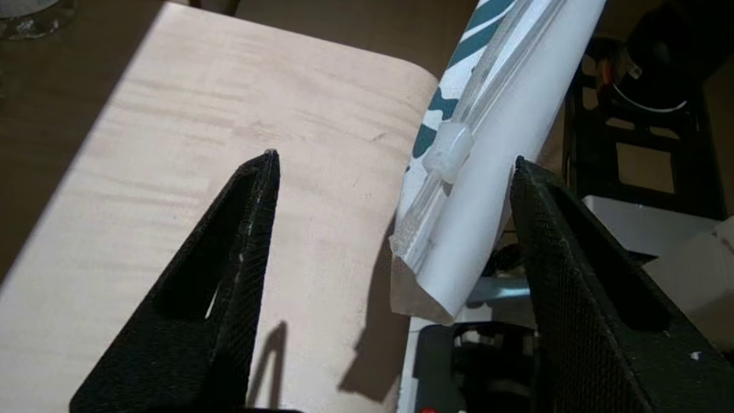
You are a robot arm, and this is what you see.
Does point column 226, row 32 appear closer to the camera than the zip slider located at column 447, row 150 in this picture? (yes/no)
no
